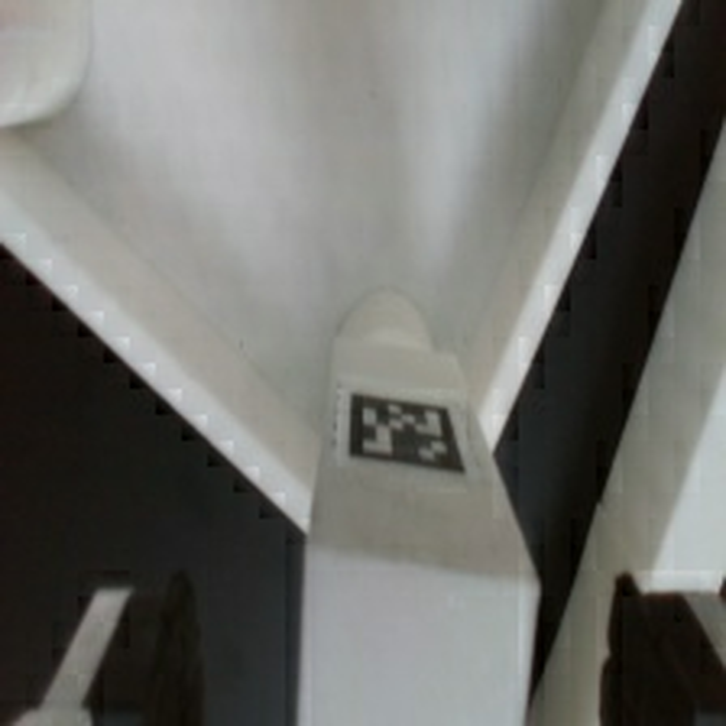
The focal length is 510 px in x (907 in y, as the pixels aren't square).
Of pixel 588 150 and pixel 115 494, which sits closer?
pixel 588 150

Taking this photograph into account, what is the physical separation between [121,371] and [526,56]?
0.133m

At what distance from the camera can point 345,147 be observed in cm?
15.1

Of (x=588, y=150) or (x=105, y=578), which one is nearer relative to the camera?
(x=588, y=150)

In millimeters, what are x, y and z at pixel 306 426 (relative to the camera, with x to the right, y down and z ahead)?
(-20, 12, 163)

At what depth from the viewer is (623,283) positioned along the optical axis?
16.2 cm

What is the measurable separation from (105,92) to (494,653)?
13.5cm

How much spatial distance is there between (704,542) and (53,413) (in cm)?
19.5

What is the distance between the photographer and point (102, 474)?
0.543ft

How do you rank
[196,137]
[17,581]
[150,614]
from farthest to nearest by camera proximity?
[17,581], [196,137], [150,614]

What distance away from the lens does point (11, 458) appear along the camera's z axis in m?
0.163

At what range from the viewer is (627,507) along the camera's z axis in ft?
0.527

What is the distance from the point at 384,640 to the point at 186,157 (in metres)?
0.112

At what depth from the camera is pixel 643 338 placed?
0.165 metres

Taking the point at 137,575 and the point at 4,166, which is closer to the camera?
the point at 4,166

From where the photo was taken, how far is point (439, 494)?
8.1 centimetres

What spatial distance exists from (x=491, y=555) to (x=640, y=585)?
4.05 inches

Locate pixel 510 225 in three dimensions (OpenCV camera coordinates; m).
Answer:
(0.043, -0.023, 0.156)

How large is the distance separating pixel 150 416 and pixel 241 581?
43mm

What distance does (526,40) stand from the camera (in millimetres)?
148

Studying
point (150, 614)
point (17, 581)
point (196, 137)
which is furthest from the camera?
point (17, 581)

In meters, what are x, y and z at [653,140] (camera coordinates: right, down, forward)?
(0.086, -0.037, 0.154)

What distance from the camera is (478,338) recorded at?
0.160 m
